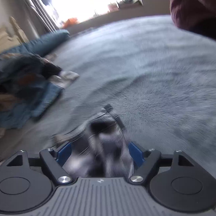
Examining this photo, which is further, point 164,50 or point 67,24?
point 67,24

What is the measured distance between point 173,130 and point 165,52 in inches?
11.50

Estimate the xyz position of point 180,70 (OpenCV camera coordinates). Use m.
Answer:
(0.182, -0.096, 0.264)

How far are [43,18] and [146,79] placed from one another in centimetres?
202.6

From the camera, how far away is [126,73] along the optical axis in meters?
0.322

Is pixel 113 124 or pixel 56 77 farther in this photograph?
pixel 56 77

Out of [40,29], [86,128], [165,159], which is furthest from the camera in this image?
[40,29]

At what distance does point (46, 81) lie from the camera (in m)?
0.442

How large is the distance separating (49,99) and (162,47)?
41.9 cm

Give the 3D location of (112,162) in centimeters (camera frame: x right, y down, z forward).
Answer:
(0.6, 6.9, 14.6)

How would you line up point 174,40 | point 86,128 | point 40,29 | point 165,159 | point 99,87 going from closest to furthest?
point 165,159 → point 86,128 → point 99,87 → point 174,40 → point 40,29

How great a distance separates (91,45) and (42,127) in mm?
553

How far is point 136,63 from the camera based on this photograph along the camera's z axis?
1.129 feet

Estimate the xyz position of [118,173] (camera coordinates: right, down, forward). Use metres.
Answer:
(0.014, 0.078, 0.134)

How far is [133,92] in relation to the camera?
25.9 centimetres

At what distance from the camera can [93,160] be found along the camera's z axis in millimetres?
156

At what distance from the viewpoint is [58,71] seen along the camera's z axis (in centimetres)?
47.9

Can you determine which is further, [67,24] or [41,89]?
[67,24]

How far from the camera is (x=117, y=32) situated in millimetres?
691

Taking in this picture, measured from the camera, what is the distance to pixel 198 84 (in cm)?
21.2

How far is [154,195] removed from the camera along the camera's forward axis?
0.044m

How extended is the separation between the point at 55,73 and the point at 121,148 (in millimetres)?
439

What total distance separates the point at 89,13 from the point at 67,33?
1.295m
